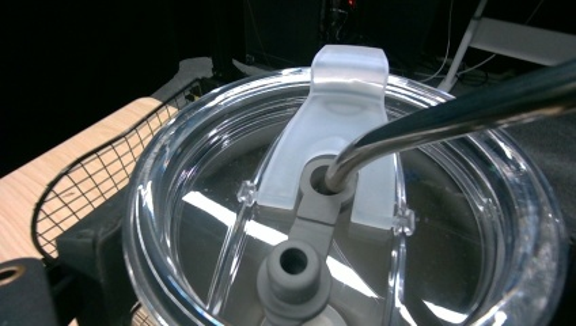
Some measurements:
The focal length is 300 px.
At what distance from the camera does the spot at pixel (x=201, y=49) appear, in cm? 166.2 cm
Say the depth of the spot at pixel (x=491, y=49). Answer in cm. 141.2 cm
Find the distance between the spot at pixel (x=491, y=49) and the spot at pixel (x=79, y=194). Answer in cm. 172.9 cm
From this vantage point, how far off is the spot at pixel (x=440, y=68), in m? 1.619 m
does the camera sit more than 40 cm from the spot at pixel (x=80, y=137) Yes
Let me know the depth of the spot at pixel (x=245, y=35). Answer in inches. 62.5 in
